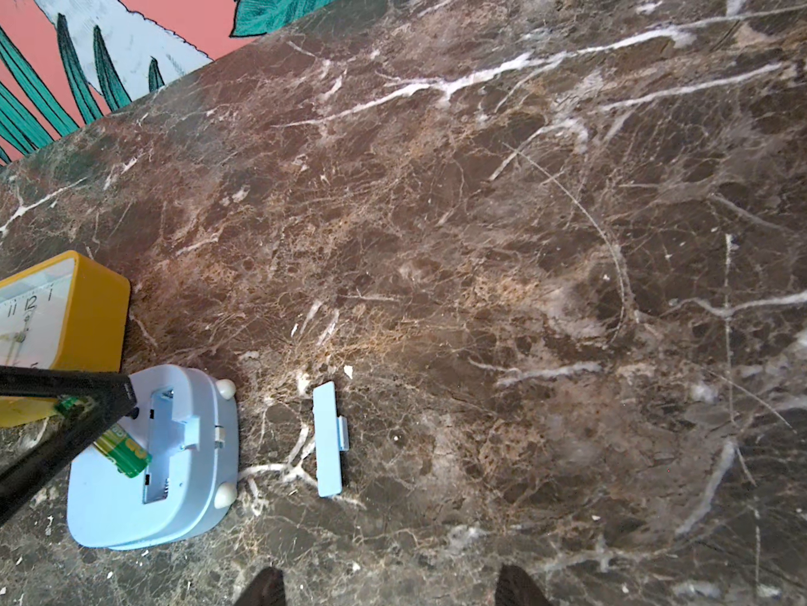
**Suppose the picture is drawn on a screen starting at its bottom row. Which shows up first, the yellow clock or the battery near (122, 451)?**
the battery

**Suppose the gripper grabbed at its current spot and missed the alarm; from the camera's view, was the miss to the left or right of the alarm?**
right

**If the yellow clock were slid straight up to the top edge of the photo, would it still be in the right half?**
no

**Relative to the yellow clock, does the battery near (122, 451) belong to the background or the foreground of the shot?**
the foreground

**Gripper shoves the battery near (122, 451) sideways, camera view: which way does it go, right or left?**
left

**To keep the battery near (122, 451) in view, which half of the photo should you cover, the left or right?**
right

